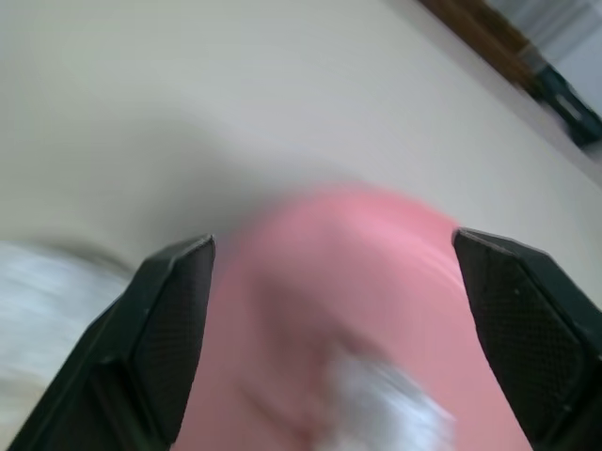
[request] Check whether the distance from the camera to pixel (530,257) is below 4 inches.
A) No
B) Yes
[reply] B) Yes
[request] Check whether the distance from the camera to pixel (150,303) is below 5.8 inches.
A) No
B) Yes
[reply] B) Yes
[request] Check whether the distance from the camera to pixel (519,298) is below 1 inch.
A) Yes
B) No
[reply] B) No
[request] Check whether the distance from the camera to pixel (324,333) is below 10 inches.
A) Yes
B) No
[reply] A) Yes
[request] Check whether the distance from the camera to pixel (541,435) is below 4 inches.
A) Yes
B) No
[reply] A) Yes
